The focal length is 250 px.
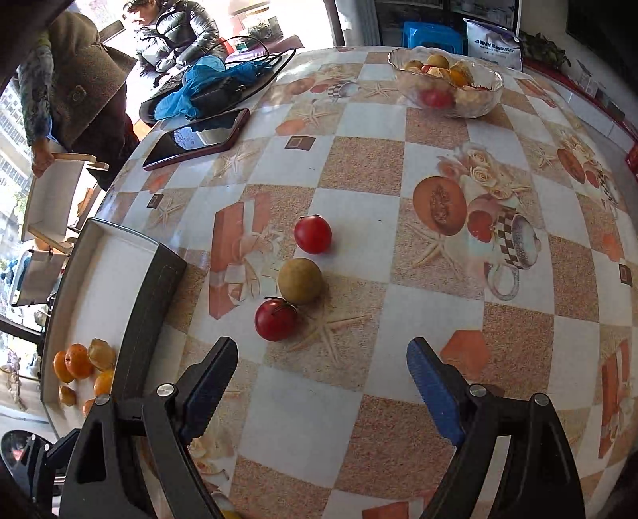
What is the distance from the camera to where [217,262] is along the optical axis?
17.3 cm

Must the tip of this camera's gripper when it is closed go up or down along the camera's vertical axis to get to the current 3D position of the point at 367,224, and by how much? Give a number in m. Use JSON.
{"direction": "up", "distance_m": 0.069}

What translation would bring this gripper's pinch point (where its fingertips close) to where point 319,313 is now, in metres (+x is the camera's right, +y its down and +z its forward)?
(-0.002, -0.013, 0.016)

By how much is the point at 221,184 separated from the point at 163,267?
3.76 inches

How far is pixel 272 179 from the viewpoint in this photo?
19.2cm

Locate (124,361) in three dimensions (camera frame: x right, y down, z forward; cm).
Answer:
(-14.5, 6.5, 13.0)

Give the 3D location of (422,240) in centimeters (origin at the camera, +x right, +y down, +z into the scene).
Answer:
(6.5, -2.1, 14.9)

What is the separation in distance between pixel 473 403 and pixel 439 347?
2.58 inches

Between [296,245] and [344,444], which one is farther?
[296,245]

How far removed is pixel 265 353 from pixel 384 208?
0.124 metres

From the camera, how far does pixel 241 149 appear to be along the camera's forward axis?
0.220m

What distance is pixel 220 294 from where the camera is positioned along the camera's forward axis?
0.163 m

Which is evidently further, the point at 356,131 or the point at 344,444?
the point at 356,131

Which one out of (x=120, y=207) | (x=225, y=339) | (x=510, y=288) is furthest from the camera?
(x=120, y=207)

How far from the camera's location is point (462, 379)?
0.246ft

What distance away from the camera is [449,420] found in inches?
2.50

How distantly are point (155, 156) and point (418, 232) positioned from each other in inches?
13.33

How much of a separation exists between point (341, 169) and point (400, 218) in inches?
2.53

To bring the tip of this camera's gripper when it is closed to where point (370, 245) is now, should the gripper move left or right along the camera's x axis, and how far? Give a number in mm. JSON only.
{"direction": "right", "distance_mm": 30}

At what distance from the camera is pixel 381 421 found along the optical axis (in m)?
0.116

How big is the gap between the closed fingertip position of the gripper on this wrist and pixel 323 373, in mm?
21

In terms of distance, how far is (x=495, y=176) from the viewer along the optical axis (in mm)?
155

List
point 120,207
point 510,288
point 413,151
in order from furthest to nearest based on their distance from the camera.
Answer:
point 120,207 > point 413,151 > point 510,288

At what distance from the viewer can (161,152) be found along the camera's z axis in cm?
25.4

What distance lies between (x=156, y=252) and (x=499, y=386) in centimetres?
24.2

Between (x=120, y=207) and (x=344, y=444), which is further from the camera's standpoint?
(x=120, y=207)

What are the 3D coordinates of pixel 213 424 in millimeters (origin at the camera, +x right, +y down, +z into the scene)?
(-72, 100, 130)
